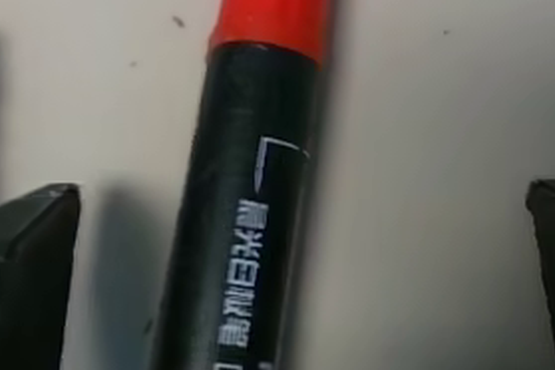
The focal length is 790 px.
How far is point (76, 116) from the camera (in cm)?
13.5
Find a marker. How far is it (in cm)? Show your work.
Location: (217, 337)
Edge pixels: (188, 179), (302, 198)
Size in pixels = √((302 − 188)² + (198 − 179)²) = 116 px
True size ≈ 1.7 cm
Distance from the camera = focal length × true size / size in pixels = 790 × 1.7 / 116 = 11.6 cm
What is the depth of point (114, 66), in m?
0.136
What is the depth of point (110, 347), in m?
0.126
